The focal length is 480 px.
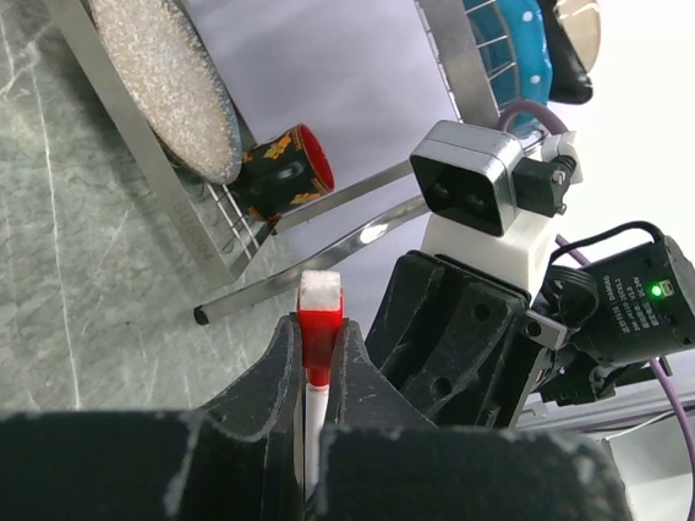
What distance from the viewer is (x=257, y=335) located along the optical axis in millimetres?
637

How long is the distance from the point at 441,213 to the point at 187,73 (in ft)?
1.692

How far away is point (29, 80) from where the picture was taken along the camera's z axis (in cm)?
43.5

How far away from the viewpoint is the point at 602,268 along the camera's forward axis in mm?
242

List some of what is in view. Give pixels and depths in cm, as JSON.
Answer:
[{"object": "cap", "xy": [319, 325], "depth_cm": 13.2}]

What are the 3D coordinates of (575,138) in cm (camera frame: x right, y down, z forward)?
(9.2, -4.9, 19.4)

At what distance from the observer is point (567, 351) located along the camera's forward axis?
0.862ft

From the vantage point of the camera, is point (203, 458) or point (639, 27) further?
point (639, 27)

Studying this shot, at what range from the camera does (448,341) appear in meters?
0.192

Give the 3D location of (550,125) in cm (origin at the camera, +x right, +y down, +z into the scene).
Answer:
(9.5, -6.4, 22.6)

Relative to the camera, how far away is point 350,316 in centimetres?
89.8

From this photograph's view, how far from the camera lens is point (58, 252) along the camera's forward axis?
40.1 cm

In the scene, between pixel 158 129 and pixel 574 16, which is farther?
pixel 158 129

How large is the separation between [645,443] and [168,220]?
92.8 centimetres

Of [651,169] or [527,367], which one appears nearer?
[527,367]

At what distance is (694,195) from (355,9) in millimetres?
607

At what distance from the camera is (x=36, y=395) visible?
344 mm
